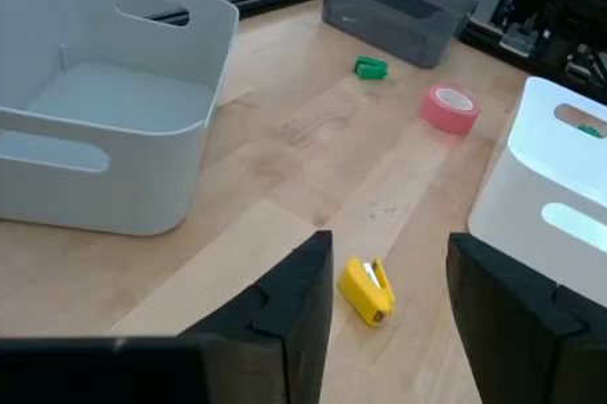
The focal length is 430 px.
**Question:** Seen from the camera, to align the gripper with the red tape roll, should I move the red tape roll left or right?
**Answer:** left

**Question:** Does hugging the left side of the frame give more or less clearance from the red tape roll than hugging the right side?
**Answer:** more

